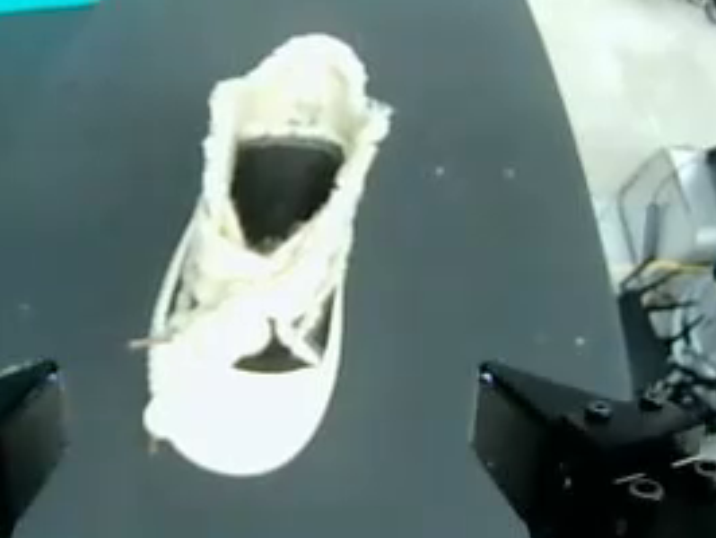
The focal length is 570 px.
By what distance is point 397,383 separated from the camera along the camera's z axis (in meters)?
0.32

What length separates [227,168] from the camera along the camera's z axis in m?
0.26

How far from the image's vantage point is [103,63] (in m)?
0.38

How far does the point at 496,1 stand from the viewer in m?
0.47

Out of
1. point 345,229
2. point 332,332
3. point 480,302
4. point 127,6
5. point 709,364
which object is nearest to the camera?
point 345,229

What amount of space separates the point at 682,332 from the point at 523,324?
2.893 ft

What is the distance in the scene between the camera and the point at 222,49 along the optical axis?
1.303ft

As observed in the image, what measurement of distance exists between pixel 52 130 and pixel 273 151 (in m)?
0.19

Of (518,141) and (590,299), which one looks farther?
(518,141)

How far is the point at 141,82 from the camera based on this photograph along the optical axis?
0.37m

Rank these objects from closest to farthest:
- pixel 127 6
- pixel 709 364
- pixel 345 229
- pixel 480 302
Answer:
pixel 345 229 < pixel 480 302 < pixel 127 6 < pixel 709 364

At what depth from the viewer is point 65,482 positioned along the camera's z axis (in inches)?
10.41

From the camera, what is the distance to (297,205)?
27.1cm

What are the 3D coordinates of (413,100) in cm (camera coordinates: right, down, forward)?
(4.3, -12.2, 40.5)

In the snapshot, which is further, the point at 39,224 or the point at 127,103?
the point at 127,103

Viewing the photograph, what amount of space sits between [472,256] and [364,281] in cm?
7.3

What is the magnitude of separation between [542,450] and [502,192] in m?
0.31

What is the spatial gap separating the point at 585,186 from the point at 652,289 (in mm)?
791

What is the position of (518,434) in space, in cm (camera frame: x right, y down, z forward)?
(2.9, 3.0, 9.7)

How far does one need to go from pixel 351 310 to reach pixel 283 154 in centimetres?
10.4

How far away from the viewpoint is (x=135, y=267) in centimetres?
32.0

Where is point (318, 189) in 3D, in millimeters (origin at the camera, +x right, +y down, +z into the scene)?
(-19, -38, 274)

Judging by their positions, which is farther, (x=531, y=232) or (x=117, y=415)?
(x=531, y=232)
